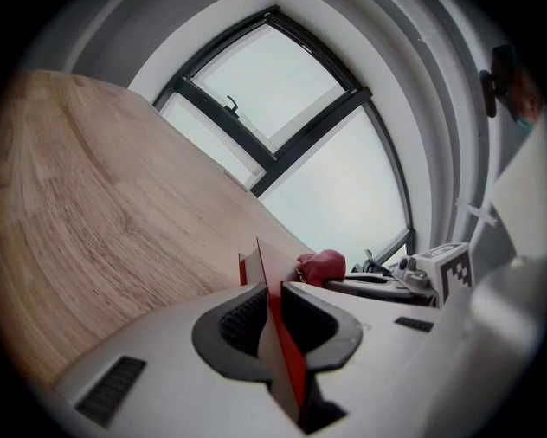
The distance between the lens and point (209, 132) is 692 mm.
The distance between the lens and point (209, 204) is 240 mm.
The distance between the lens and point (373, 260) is 638 mm.
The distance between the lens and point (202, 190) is 252 mm.
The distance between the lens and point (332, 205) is 996 mm.
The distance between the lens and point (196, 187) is 241 mm.
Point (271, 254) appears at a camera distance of 144 mm.
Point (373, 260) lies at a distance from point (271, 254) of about 794 mm.
